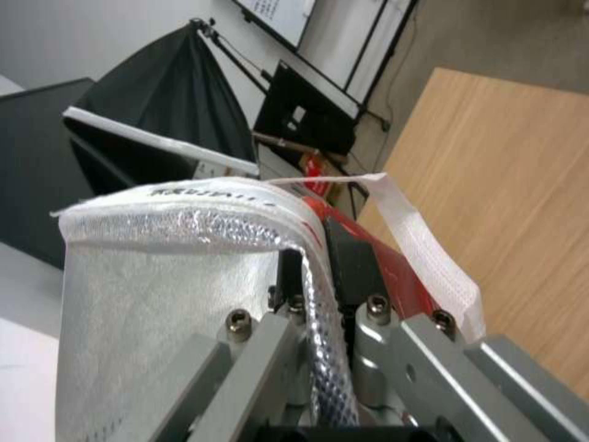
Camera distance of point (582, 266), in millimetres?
284 millimetres.
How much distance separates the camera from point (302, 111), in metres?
2.557 metres.
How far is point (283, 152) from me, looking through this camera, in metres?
2.674 metres.
